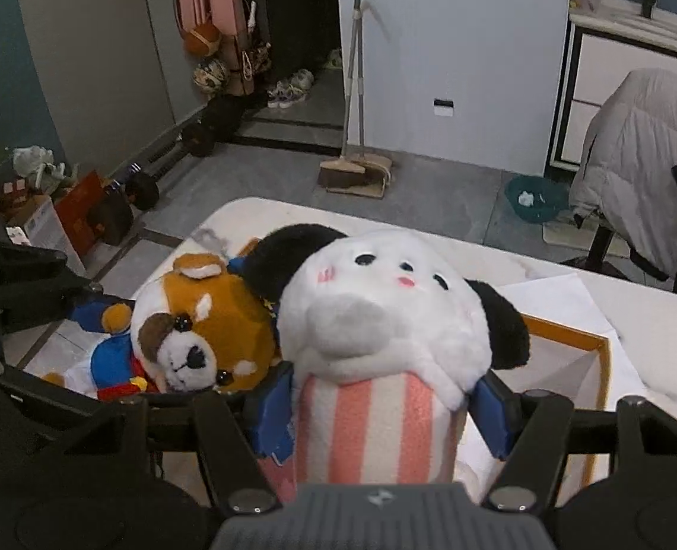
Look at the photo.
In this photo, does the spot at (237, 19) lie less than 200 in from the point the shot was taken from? Yes.
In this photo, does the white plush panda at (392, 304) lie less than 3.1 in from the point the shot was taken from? No.
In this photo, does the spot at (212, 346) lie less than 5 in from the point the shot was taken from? No.
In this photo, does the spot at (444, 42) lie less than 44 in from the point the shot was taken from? No.
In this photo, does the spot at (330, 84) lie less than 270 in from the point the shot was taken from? Yes.
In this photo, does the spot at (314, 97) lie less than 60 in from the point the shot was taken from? No.
